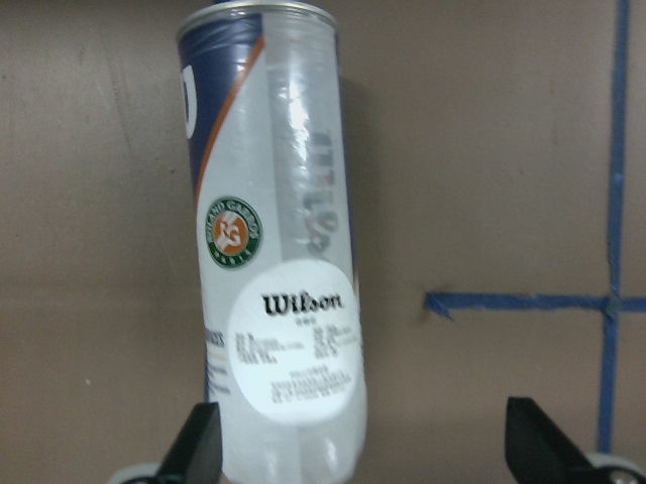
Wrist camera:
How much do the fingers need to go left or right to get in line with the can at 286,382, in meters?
0.028 m to the left.
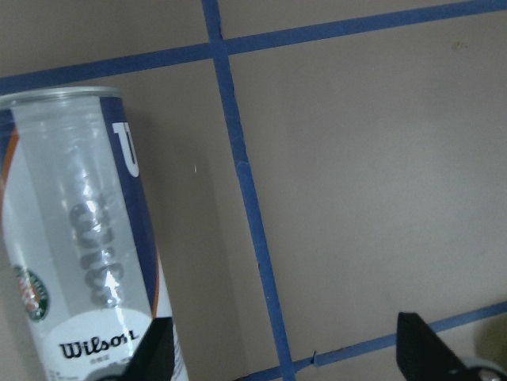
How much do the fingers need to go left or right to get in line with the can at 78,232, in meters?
0.096 m to the left.
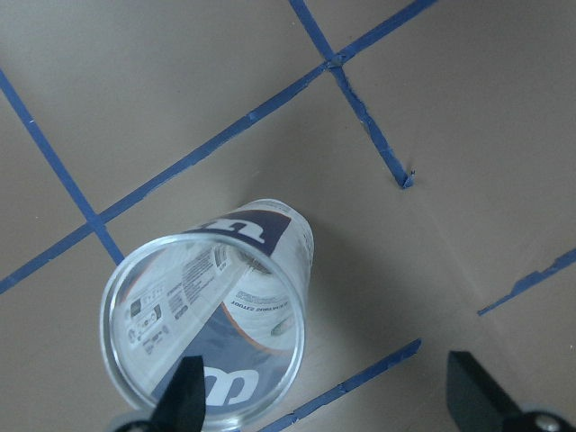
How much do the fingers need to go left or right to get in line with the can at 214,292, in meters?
0.060 m to the left.
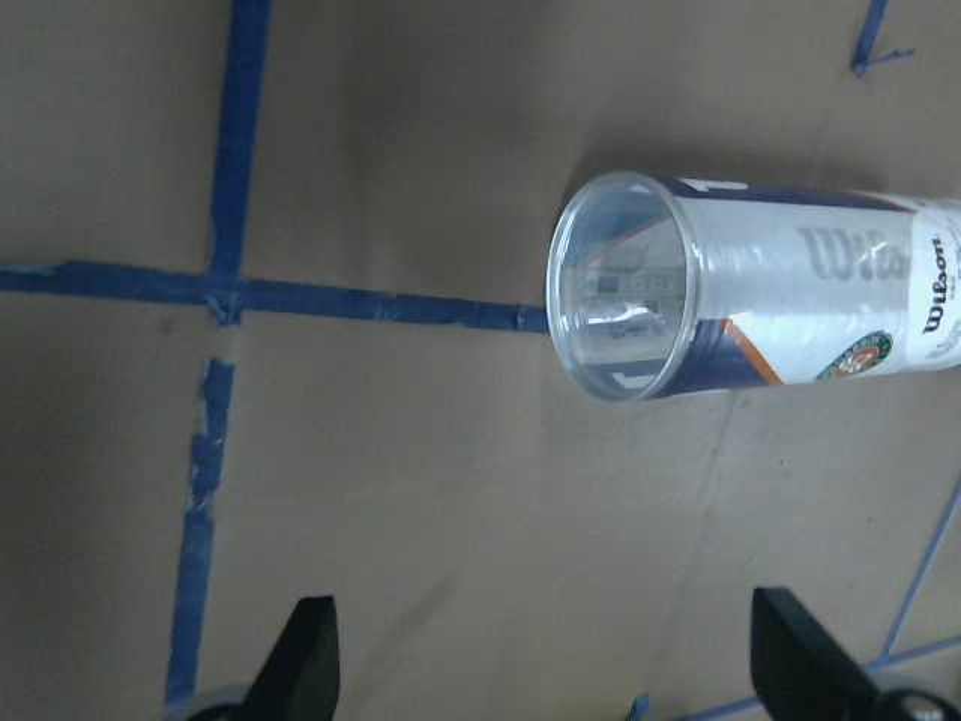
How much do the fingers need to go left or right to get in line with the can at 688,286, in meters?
0.046 m to the right.
